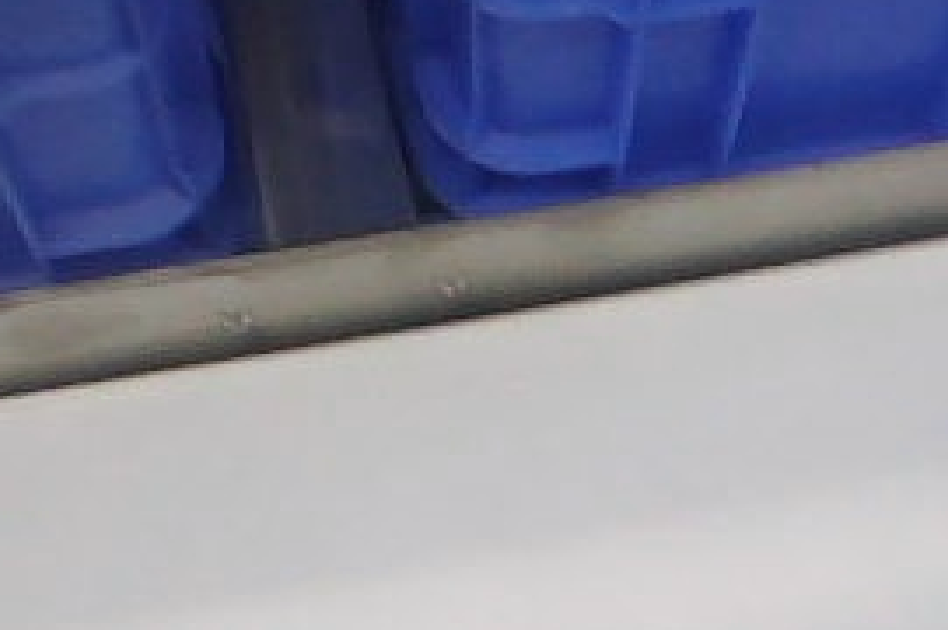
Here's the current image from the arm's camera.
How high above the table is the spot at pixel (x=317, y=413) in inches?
It's 0.0 inches up.

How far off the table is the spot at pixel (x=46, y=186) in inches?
It's 2.7 inches up.

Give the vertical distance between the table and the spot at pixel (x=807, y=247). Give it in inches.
It's 0.0 inches up.

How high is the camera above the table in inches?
The camera is at 15.0 inches.

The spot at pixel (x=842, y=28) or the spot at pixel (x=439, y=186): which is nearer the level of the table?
The spot at pixel (x=439, y=186) is lower.

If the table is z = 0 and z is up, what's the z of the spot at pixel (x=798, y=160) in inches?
It's 1.3 inches up.

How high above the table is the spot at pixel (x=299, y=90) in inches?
Its height is 1.8 inches.

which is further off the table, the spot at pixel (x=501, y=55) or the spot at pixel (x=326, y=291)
The spot at pixel (x=501, y=55) is higher.

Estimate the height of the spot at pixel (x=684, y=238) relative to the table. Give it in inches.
Its height is 0.6 inches.

